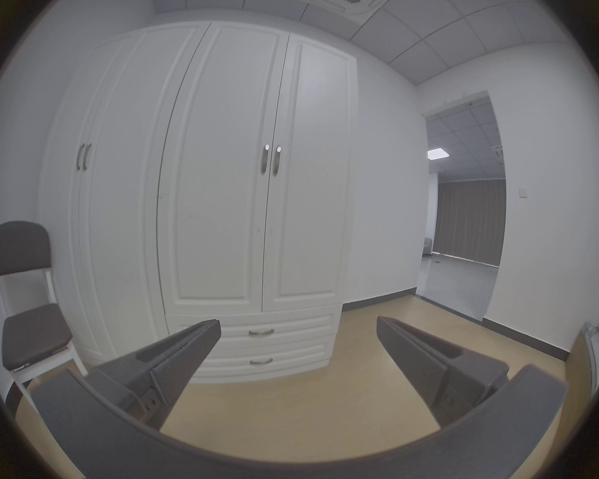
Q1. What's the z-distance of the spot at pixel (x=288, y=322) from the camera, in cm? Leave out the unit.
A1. 71.0

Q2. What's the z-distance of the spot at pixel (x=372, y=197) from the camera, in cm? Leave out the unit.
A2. 143.8

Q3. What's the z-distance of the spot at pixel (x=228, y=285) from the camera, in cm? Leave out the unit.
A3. 60.0

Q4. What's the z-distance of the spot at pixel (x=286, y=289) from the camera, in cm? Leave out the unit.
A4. 68.6

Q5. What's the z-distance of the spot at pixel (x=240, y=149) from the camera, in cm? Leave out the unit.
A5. 54.0

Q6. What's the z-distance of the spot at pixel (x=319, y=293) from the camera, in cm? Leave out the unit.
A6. 74.8

